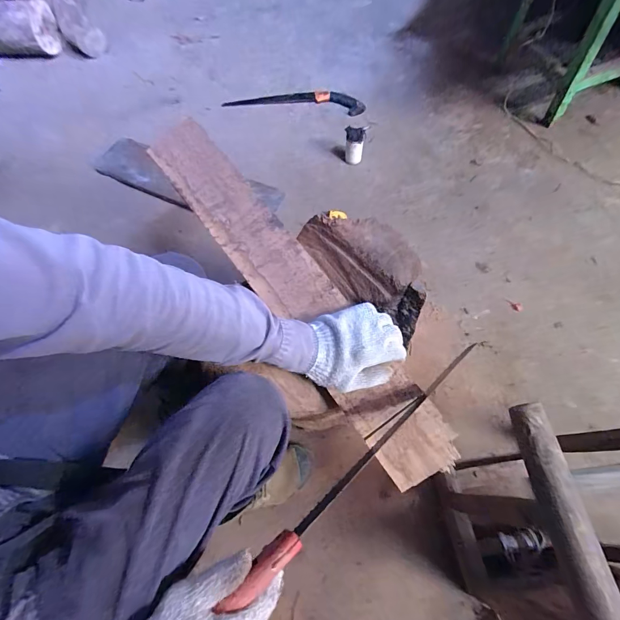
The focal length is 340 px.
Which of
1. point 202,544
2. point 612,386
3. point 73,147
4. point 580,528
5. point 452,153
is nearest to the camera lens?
point 202,544

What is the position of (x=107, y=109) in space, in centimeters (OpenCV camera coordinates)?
(-80.4, -79.8, 133.1)

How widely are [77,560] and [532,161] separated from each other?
138.4cm

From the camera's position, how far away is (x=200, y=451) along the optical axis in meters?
0.325

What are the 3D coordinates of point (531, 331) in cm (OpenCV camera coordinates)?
(56.5, 5.6, 85.4)

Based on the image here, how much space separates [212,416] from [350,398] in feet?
0.700

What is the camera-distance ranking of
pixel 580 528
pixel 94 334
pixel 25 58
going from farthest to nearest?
pixel 25 58 → pixel 580 528 → pixel 94 334

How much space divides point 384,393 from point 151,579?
328 mm

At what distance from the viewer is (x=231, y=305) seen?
0.369 m

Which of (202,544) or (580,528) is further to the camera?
(580,528)

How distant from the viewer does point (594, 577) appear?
35.2cm

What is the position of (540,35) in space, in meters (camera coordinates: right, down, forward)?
(0.749, -0.888, 1.087)

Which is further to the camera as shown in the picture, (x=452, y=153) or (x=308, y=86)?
(x=308, y=86)

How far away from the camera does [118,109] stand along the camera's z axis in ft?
4.327

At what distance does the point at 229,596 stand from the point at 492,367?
0.753m

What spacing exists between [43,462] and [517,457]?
32.89 inches

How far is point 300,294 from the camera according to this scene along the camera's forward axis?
0.542 m

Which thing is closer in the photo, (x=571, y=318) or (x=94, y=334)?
(x=94, y=334)

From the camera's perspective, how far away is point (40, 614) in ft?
0.916

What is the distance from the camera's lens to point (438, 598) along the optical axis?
0.648 metres

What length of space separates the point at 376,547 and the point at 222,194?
2.491 ft

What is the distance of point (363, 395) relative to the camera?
1.577 ft

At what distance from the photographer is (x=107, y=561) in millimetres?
295
